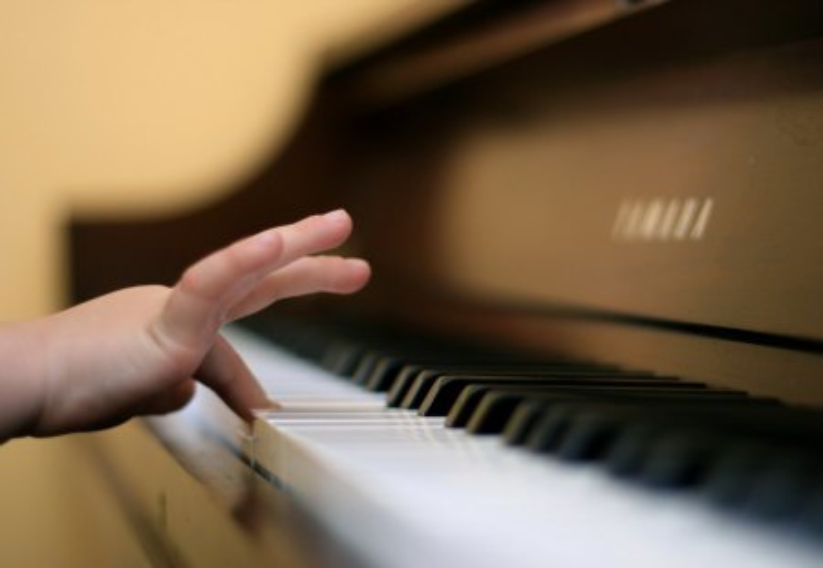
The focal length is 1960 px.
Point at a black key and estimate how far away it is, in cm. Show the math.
Position in the image: (509, 399)
Endpoints: (447, 417), (739, 391)
Size in pixels = √((739 - 447)² + (417 - 391)²) = 293 px
Actual size ≈ 8.2 cm
Depth = focal length × actual size / size in pixels = 1960 × 8.2 / 293 = 54.9 cm
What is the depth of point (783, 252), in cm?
60.7
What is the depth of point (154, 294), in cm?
62.7
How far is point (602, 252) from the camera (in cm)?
73.8
